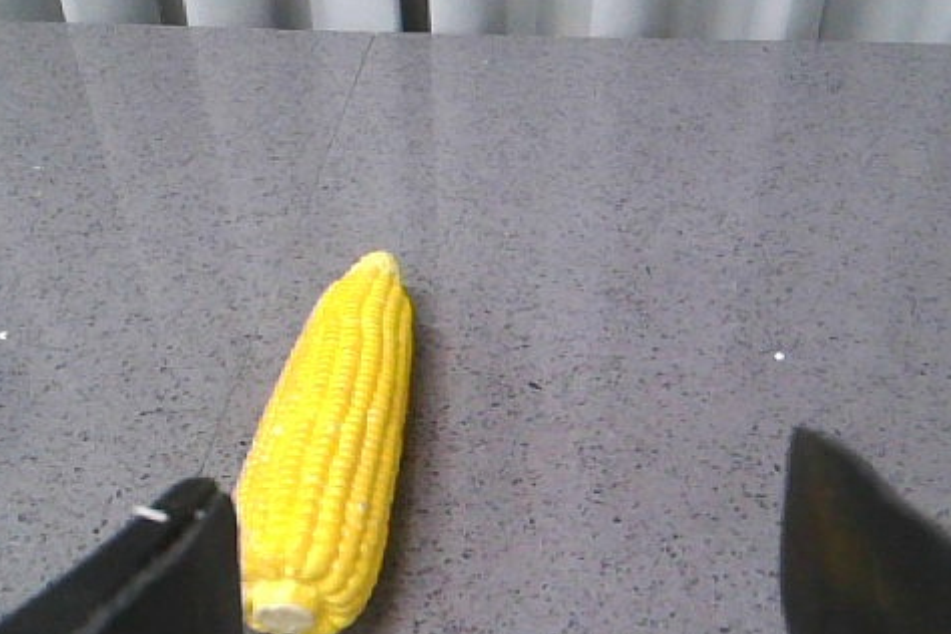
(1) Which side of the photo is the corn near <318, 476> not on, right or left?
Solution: Right
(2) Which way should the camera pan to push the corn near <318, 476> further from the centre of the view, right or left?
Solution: Right
